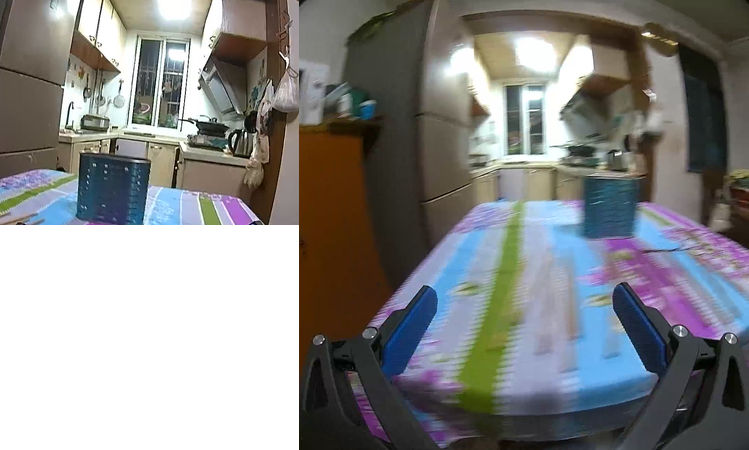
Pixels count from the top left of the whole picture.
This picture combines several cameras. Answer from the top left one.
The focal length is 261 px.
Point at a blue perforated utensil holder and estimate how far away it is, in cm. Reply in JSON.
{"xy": [112, 188], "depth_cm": 51.7}
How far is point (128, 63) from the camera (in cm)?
366.1
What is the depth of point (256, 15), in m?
1.603
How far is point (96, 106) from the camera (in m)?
3.697
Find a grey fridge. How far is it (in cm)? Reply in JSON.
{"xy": [19, 71], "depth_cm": 102.1}
